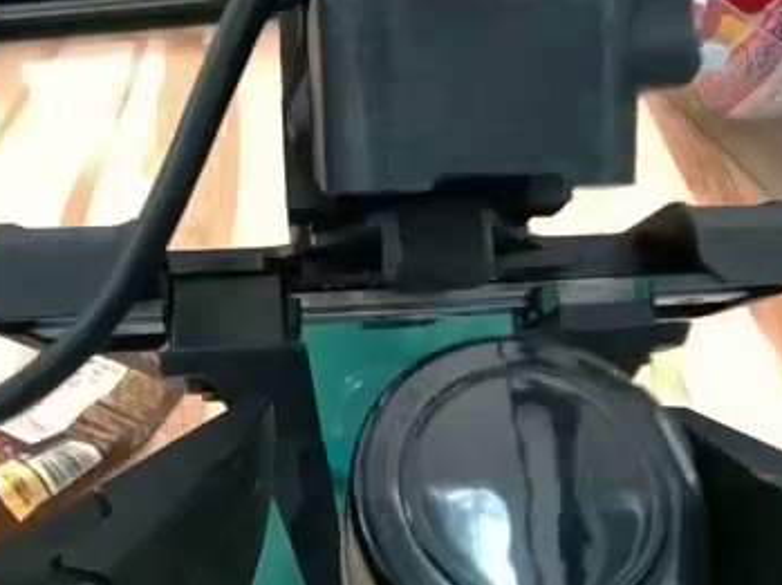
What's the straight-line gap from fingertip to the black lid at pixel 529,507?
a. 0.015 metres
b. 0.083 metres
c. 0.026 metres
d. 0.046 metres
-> c. 0.026 metres
